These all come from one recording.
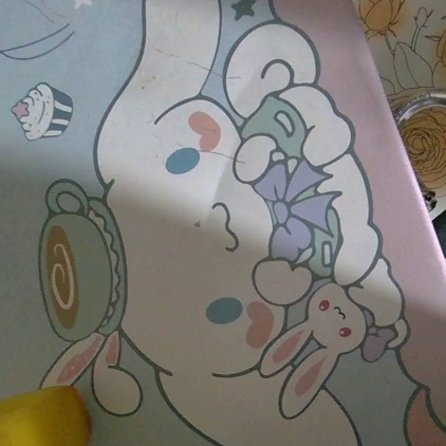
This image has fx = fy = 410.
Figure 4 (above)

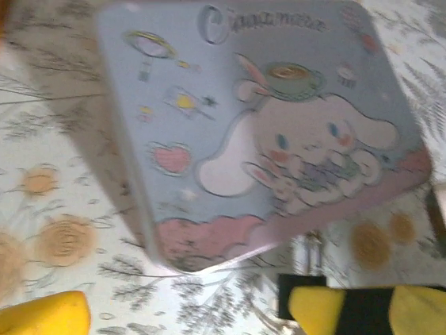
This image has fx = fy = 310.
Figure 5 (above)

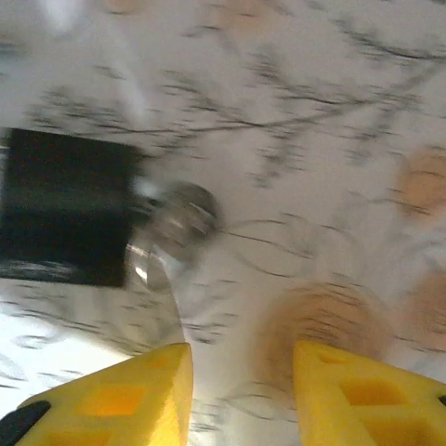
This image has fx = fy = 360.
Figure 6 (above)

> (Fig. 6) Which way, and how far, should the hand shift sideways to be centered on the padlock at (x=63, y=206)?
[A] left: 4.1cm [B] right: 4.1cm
A
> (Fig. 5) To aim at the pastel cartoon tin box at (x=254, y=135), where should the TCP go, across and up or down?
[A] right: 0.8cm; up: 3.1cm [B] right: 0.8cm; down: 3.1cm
A
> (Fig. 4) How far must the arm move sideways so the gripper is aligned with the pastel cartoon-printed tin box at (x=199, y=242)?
Left: 1.8cm
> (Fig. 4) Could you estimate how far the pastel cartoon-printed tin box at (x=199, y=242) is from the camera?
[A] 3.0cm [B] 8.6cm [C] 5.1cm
B
